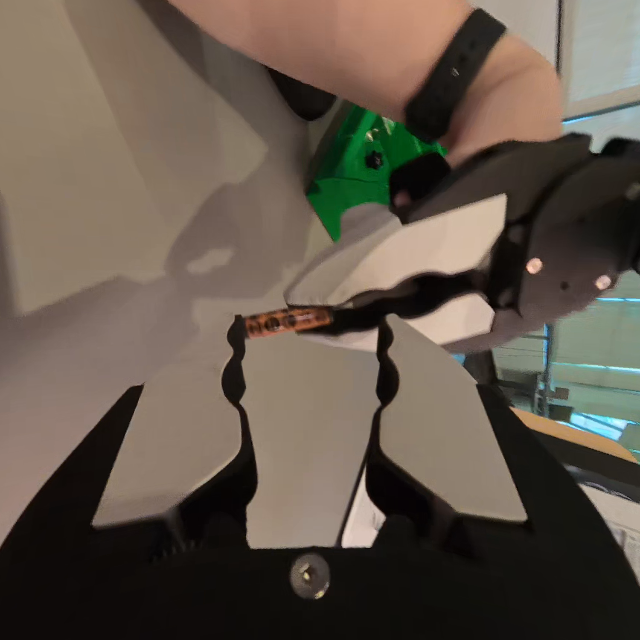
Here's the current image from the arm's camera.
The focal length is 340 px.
In this image, the depth of the spot at (414, 512) is roughly 2.6 inches.
The distance between the camera and the spot at (405, 38) comes out to 7.4 inches.
The direct distance between the spot at (414, 512) and the spot at (567, 135) works out to 5.6 inches.
Comparing the spot at (567, 135) and the spot at (161, 326), the more distant object is the spot at (161, 326).
The segment joining the spot at (124, 320) and the spot at (240, 15) has a length of 7.7 inches.
